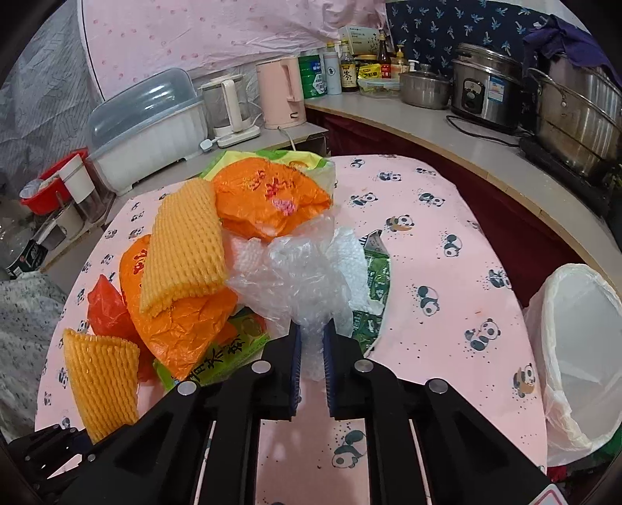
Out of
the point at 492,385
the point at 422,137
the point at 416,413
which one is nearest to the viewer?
the point at 416,413

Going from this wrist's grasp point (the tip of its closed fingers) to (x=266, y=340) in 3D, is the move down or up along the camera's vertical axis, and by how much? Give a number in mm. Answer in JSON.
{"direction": "down", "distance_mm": 28}

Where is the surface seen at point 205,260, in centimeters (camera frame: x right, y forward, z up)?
(-6.4, 13.3, 0.0)

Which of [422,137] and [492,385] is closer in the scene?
[492,385]

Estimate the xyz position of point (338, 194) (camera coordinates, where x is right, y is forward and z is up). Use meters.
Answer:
(0.038, 0.338, 0.097)

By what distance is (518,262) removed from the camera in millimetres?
391

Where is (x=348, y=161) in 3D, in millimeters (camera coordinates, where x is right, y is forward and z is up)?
(63, 401, 177)

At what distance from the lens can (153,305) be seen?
0.123 m

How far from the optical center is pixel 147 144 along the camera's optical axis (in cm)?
50.7

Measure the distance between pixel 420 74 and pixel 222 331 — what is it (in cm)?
86.5

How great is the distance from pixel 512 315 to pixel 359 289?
6.50 inches

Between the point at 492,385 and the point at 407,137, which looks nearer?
the point at 492,385

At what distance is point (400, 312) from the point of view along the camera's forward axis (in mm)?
204

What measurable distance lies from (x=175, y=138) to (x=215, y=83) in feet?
0.663

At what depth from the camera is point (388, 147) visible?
0.547 metres

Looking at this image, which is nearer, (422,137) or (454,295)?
(454,295)

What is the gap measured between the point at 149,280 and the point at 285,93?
0.717 meters

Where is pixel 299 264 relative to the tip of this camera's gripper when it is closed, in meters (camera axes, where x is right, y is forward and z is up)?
(-0.008, 0.003, 0.035)

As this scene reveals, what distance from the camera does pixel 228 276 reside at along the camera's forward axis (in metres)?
0.142

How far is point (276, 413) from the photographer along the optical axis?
66 mm

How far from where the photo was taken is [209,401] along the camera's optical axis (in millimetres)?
66

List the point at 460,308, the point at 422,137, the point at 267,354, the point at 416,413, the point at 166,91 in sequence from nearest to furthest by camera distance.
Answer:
the point at 416,413, the point at 267,354, the point at 460,308, the point at 422,137, the point at 166,91

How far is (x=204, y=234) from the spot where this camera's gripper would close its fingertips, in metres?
0.091

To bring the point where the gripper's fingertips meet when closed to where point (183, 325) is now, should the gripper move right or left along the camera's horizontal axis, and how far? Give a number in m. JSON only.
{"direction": "left", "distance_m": 0.080}

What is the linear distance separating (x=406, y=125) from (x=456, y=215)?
0.329 meters

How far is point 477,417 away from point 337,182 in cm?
35.4

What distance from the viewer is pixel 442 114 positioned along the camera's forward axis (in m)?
0.559
